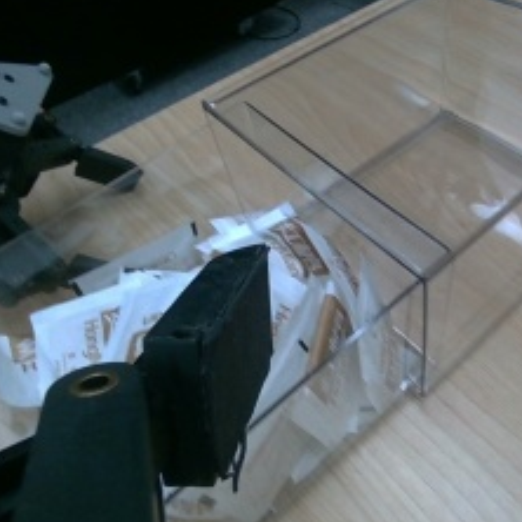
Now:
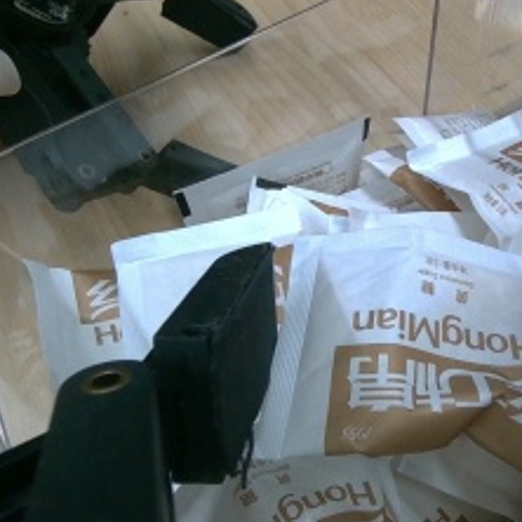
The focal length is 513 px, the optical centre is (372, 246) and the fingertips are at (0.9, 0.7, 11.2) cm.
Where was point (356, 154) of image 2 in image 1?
[190, 245]
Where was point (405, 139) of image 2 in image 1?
[216, 231]
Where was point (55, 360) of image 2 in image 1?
out of view
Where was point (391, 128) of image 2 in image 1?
[210, 226]
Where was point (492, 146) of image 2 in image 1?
[266, 226]
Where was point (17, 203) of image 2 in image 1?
out of view
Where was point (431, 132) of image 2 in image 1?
[233, 224]
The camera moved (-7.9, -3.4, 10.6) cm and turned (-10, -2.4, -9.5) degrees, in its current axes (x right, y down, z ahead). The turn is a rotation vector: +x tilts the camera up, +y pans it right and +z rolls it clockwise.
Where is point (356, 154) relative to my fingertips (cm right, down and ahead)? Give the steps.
In image 1: (190, 245)
Lens distortion: small
With the camera's turn undone = (190, 245) rotated by (10, 2.4, 9.5) degrees = (220, 127)
Disparity in x = 220 - 356 = -136 px
Pixels from centre = 220 - 372 = -152 px
Depth = (focal length · move right - pixels from centre · move ahead) / disparity = (513 · (-7.9) - (-152) · 10.6) / (-136) = (-4052.7 - (-1611.2)) / (-136) = -2441.5 / (-136) = 18.0 cm
Right of the camera = (x - centre x) · depth / focal length = (356 - 372) · 18.0 / 513 = -0.6 cm
Down from the camera = (y - centre y) · depth / focal length = (154 - 246) · 18.0 / 513 = -3.2 cm
From the fingertips = (right, down, depth) - fingertips = (-0.6, -3.2, 18.0) - (0.9, 0.7, 11.2) = (-1.5, -3.9, 6.8) cm
Would the fingertips close on that exact spot? no
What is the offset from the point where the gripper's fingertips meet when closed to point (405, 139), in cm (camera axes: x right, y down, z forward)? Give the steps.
In image 1: (216, 231)
Lens distortion: small
With the camera's turn undone = (216, 231) rotated by (10, 2.4, 9.5) degrees = (248, 117)
Disparity in x = 248 - 405 = -157 px
Pixels from centre = 248 - 372 = -124 px
Depth = (focal length · move right - pixels from centre · move ahead) / disparity = (513 · (-7.9) - (-124) · 10.6) / (-157) = (-4052.7 - (-1314.4)) / (-157) = -2738.3 / (-157) = 17.4 cm
Right of the camera = (x - centre x) · depth / focal length = (405 - 372) · 17.4 / 513 = 1.1 cm
Down from the camera = (y - centre y) · depth / focal length = (139 - 246) · 17.4 / 513 = -3.6 cm
From the fingertips = (right, down, depth) - fingertips = (1.1, -3.6, 17.4) - (0.9, 0.7, 11.2) = (0.2, -4.3, 6.2) cm
Would the fingertips close on that exact spot? no
